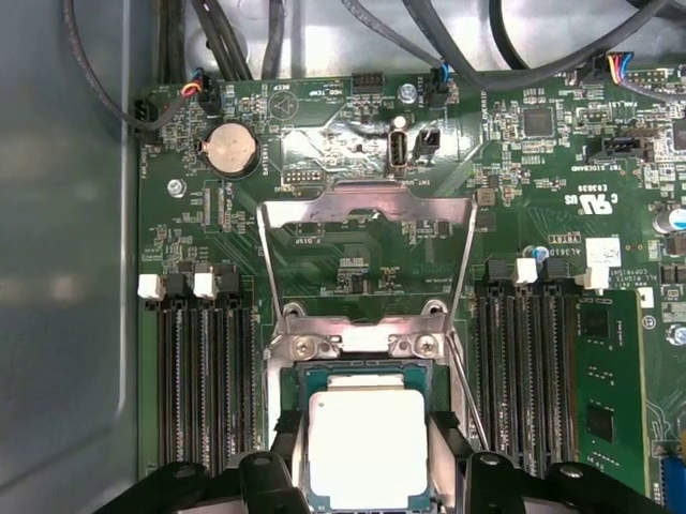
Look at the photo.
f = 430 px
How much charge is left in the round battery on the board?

Can't tell from the photo.

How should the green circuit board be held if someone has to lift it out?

By its edges, with static protection.

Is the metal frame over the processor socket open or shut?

The metal frame is open, swung up away from the processor.

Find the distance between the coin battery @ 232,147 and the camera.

16.7 cm

